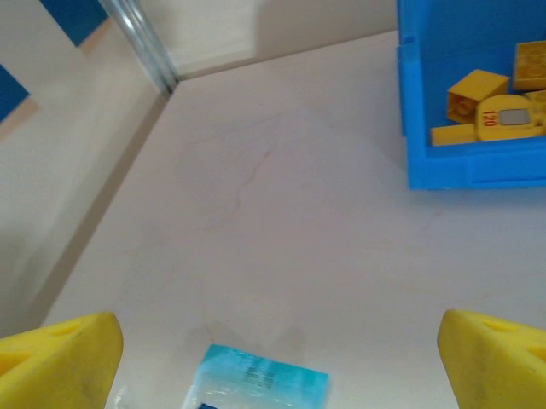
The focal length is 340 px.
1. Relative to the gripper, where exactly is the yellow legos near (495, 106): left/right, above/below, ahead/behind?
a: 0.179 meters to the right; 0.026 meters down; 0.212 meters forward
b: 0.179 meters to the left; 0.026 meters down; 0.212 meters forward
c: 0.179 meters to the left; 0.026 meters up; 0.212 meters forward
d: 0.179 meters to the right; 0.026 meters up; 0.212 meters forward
d
